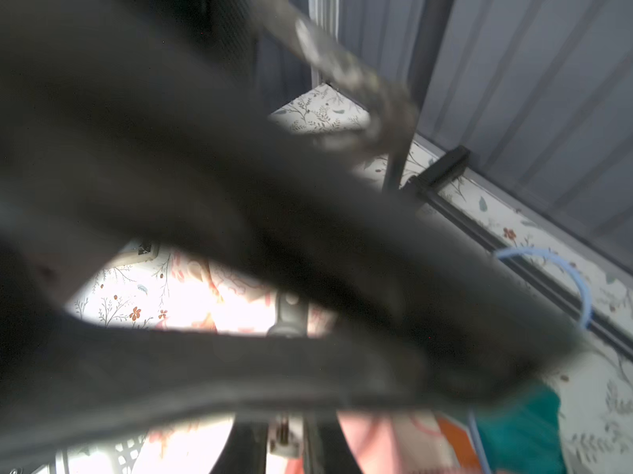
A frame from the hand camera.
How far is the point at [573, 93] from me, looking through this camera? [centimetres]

about 36.9 cm

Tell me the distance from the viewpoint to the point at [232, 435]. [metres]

about 0.063 m

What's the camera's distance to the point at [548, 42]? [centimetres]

about 36.0 cm

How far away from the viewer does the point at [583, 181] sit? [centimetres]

about 41.4 cm

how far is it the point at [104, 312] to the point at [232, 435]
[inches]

about 18.2 in

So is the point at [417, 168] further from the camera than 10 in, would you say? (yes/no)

yes

